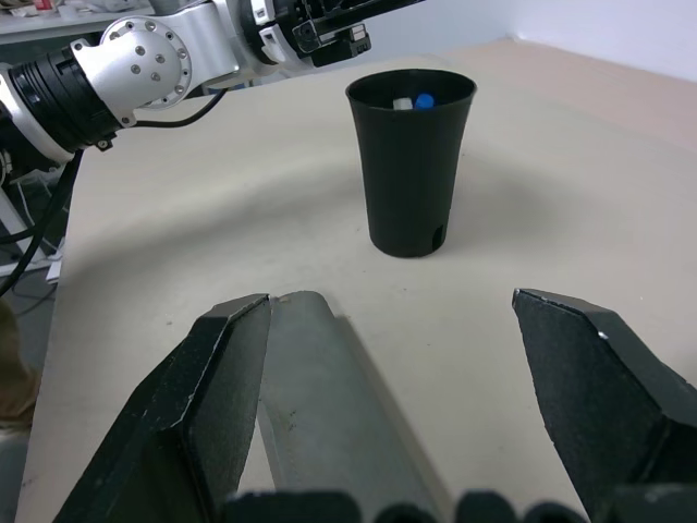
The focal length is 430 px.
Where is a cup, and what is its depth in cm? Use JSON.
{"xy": [411, 163], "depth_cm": 25.5}
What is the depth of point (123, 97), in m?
0.270
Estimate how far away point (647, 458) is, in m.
0.062
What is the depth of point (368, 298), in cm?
28.5
